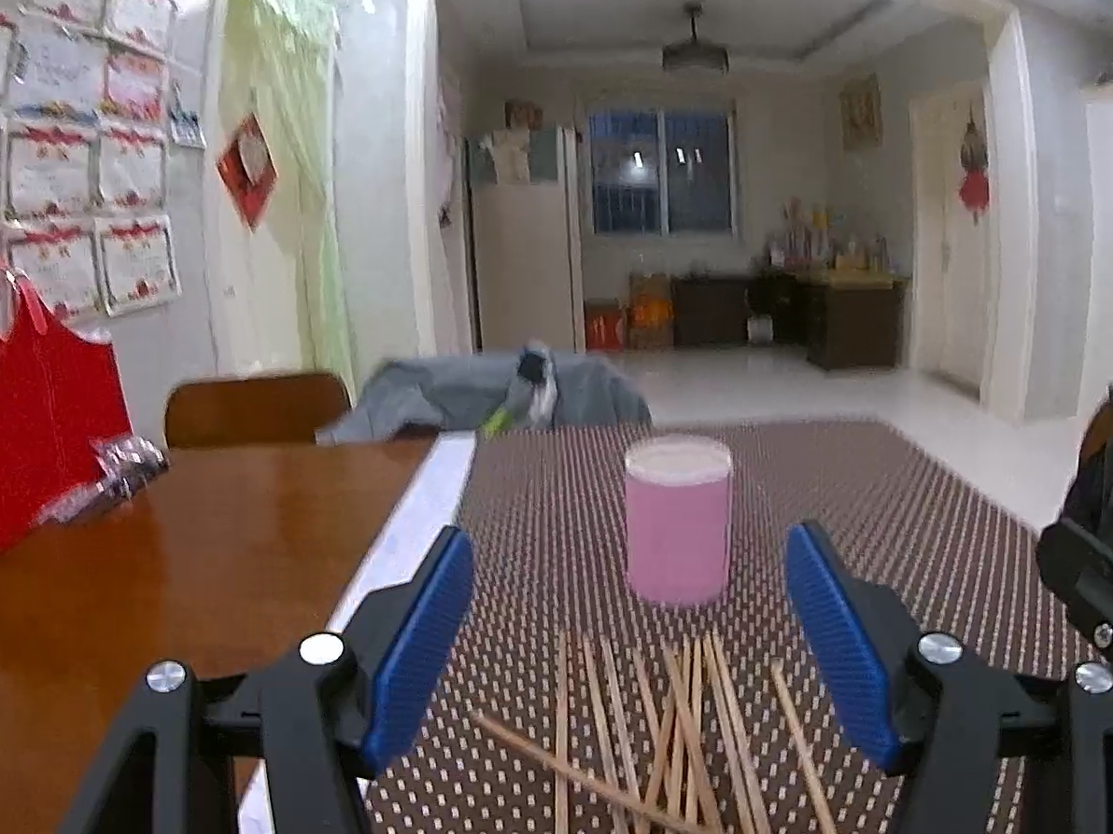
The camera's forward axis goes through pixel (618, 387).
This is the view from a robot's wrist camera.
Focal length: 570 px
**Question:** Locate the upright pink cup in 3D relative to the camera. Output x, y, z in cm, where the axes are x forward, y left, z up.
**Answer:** (40.6, -3.6, -9.6)

